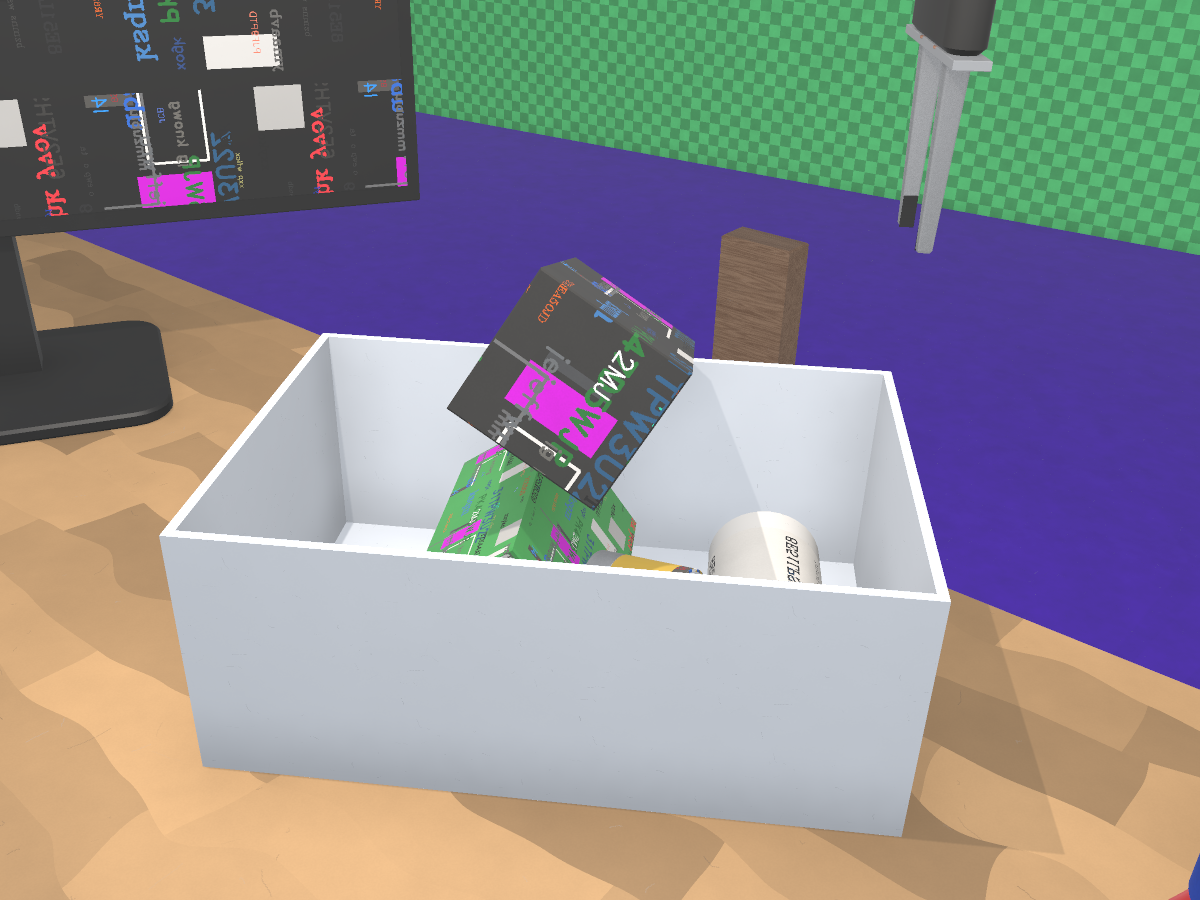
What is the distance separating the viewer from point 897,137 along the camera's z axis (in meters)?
3.837

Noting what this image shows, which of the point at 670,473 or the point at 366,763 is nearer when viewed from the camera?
the point at 366,763

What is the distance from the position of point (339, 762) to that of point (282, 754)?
0.082 feet

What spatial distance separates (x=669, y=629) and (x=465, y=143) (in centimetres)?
420.8

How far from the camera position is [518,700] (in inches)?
18.44

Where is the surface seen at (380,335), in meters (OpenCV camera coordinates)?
(-0.533, -0.278, 2.820)

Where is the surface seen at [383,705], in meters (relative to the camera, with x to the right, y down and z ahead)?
(-0.089, 0.105, 0.478)

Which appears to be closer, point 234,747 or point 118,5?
point 234,747

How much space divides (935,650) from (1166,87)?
3.487 meters

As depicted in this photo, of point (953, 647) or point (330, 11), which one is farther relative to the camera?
point (330, 11)

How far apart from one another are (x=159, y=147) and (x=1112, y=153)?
3372 millimetres

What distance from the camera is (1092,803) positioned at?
19.70 inches

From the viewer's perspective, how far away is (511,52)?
4497 mm

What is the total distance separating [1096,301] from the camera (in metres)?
3.139

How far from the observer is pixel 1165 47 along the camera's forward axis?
332.6 cm

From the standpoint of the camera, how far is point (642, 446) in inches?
24.78

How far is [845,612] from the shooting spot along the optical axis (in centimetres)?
43.0

